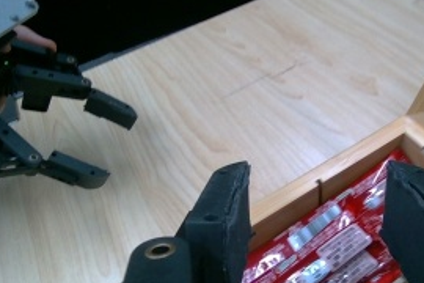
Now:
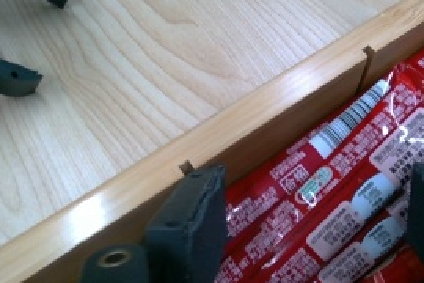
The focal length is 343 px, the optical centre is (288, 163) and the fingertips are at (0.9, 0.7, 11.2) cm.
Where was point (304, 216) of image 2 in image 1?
[276, 279]
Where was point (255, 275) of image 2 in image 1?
out of view
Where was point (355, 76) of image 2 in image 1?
[314, 195]
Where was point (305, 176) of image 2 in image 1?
[282, 259]
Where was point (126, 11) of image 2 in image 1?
[186, 144]
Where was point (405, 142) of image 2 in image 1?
[339, 242]
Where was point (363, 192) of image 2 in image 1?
[310, 268]
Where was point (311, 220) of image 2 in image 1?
[278, 281]
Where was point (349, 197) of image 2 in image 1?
[301, 269]
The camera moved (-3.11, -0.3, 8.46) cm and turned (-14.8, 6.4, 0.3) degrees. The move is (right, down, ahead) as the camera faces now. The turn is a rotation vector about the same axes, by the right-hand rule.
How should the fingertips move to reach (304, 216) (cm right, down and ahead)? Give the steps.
Match in image 1: (276, 279)
Lens distortion: small
With the camera's turn undone = (276, 279) rotated by (14.8, -6.4, -0.3) degrees = (239, 187)
Shift in x = 239 - 304 = -65 px
Pixels from centre = 239 - 288 = -49 px
Depth = (focal length * move right - pixels from centre * move ahead) / shift = (343 * (-3.11) - (-49) * 8.46) / (-65) = (-1066.73 - (-414.54)) / (-65) = -652.19 / (-65) = 10.0 cm
Right of the camera = (x - centre x) * depth / focal length = (304 - 288) * 10.0 / 343 = 0.5 cm
Down from the camera = (y - centre y) * depth / focal length = (216 - 163) * 10.0 / 343 = 1.5 cm
Offset = (right, down, depth) - fingertips = (0.5, 1.5, 10.0) - (0.9, 0.7, 11.2) = (-0.4, 0.8, -1.2) cm
Between the fingers? yes
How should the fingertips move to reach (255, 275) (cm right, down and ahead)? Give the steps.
Match in image 1: out of view, so can't triangulate
Depth: about 9.8 cm
Right of the camera = (x - centre x) * depth / focal length = (255 - 288) * 9.8 / 343 = -0.9 cm
Down from the camera = (y - centre y) * depth / focal length = (275 - 163) * 9.8 / 343 = 3.2 cm
Offset = (right, down, depth) - fingertips = (-0.9, 3.2, 9.8) - (0.9, 0.7, 11.2) = (-1.8, 2.5, -1.4) cm
Between the fingers? no
